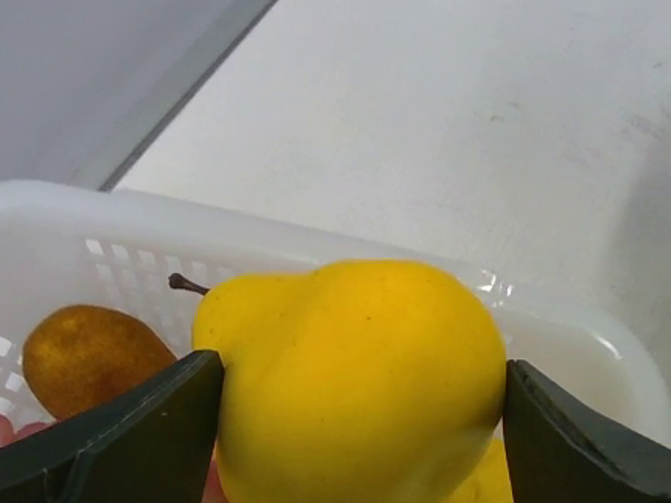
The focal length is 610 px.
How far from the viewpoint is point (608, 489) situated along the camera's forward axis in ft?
0.240

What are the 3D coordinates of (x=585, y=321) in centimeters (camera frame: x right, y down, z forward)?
(8.6, 2.4, 20.1)

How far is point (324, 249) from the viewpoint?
0.219 m

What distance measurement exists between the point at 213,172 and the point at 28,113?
0.098 m

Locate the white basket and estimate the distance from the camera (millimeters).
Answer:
(45, 209), 231 millimeters

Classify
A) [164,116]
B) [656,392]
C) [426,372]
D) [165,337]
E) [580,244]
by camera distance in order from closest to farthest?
[426,372]
[656,392]
[165,337]
[580,244]
[164,116]

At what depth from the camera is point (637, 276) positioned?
324 millimetres

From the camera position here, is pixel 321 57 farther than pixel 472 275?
Yes

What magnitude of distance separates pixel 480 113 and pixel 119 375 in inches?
10.35

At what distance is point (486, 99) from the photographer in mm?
387

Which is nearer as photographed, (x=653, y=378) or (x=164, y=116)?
(x=653, y=378)

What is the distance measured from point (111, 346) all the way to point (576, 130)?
0.294m

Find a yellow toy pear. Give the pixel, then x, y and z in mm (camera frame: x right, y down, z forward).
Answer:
(354,389), at (4, 26, 114)

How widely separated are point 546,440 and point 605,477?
28mm

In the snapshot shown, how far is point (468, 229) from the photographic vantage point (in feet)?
1.124

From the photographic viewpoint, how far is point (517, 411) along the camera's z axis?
12.4 centimetres

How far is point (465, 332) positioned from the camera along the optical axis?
0.124 meters

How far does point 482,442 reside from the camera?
0.436 ft

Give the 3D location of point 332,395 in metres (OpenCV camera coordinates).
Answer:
(0.000, 0.027, 0.114)

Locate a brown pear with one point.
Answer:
(87,358)
